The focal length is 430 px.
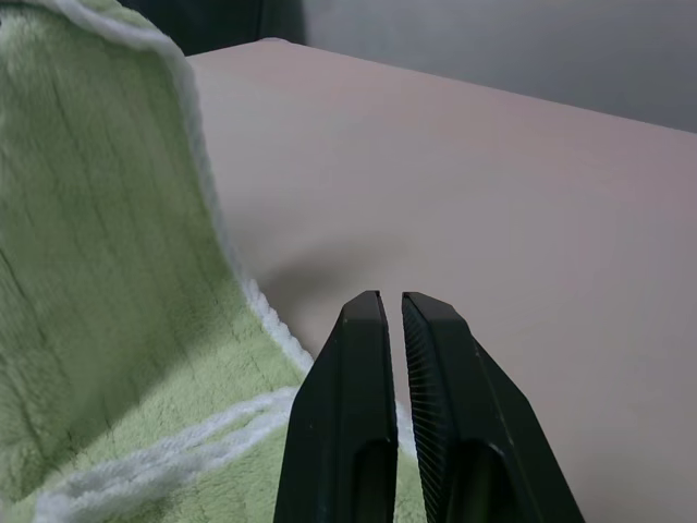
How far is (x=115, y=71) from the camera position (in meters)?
0.144

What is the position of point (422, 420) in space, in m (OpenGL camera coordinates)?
(0.014, -0.028, -0.076)

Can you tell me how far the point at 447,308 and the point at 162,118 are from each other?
133 mm

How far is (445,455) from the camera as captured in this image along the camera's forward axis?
0.198ft

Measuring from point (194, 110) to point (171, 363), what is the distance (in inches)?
3.93

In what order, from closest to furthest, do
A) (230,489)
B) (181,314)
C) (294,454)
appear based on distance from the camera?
(294,454)
(230,489)
(181,314)

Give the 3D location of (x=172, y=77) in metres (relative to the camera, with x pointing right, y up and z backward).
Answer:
(-0.062, 0.068, -0.158)

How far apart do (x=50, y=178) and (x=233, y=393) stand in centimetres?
9.6

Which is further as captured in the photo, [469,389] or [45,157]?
[45,157]

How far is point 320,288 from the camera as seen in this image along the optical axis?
0.229m

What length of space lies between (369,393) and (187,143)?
5.77 inches

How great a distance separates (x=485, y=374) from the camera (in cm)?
6.8

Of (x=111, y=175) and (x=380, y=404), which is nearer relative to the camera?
(x=380, y=404)

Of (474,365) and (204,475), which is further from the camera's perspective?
(204,475)

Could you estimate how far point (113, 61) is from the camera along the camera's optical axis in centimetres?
14.3

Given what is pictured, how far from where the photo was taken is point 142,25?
146 millimetres

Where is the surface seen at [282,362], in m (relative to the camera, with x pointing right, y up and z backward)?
(-0.024, -0.040, -0.172)

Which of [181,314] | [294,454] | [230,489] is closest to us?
[294,454]

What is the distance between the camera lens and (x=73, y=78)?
0.138 meters

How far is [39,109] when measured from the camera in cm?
13.4

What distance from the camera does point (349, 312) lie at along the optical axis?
81 mm

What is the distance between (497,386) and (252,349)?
12.8 cm
